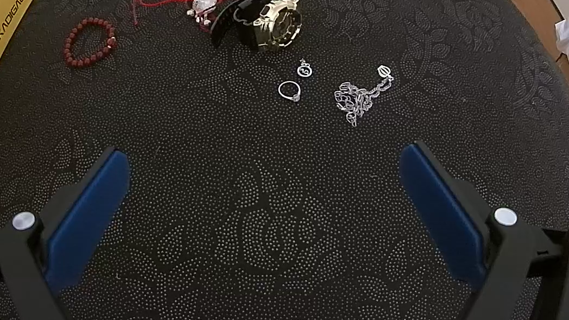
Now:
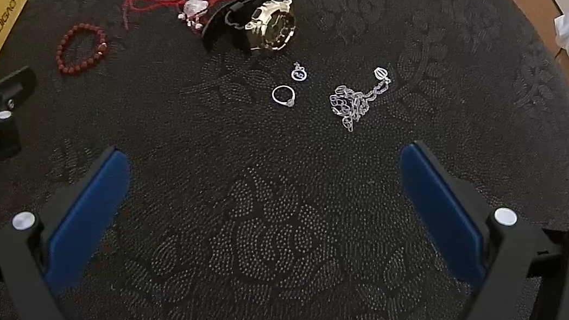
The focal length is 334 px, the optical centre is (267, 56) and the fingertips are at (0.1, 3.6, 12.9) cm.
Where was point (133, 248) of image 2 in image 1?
[139, 238]
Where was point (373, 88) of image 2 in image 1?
[376, 85]
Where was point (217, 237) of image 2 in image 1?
[223, 227]
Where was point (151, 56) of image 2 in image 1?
[159, 51]
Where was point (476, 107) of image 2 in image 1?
[477, 106]
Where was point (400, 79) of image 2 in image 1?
[403, 77]
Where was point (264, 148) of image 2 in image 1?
[269, 142]
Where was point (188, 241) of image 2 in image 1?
[193, 231]
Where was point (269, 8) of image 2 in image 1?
[276, 5]
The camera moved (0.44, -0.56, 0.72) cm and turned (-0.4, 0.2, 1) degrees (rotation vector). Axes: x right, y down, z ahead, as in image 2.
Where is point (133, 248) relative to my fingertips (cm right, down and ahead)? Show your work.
Same point in image 1: (139, 238)
Lens distortion: too large to triangulate
Depth ≈ 20.0 cm
Right of the camera ≈ -9.8 cm
Down from the camera ≈ 14.0 cm
From the fingertips = (right, down, depth) − fingertips = (-9.8, 14.0, 20.0) − (0.1, 3.6, 12.9) = (-9.9, 10.4, 7.1) cm
Would closing now pinch that exact spot? no
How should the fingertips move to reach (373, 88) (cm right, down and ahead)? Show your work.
Same point in image 1: (376, 85)
Lens distortion: small
Without the rotation = (376, 85) rotated by (0.4, -0.2, -1) degrees = (375, 81)
Parallax in y = 81 − 88 = -7 px, too small to triangulate
Depth ≈ 28.9 cm
Right of the camera ≈ 9.6 cm
Down from the camera ≈ 2.9 cm
From the fingertips = (right, down, depth) − fingertips = (9.6, 2.9, 28.9) − (0.1, 3.6, 12.9) = (9.5, -0.7, 16.0) cm
Would closing now pinch that exact spot? no
